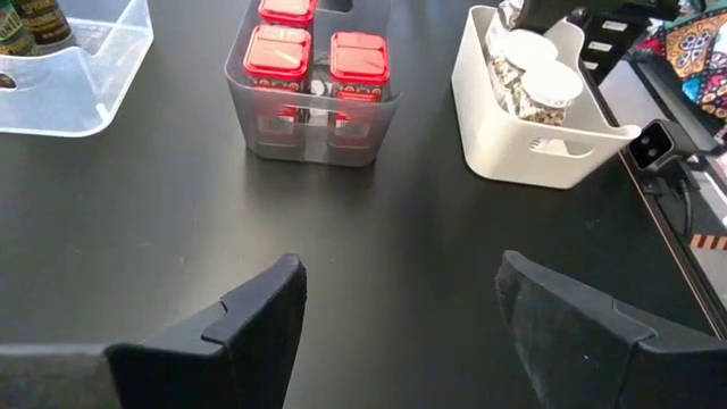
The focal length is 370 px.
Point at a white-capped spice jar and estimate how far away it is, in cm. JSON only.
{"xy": [549, 89], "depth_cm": 29.0}
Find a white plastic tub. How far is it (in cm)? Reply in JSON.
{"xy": [64, 100], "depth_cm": 28.7}
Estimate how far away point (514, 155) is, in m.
0.329
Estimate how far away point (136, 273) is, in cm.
25.8
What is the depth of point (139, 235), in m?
0.275
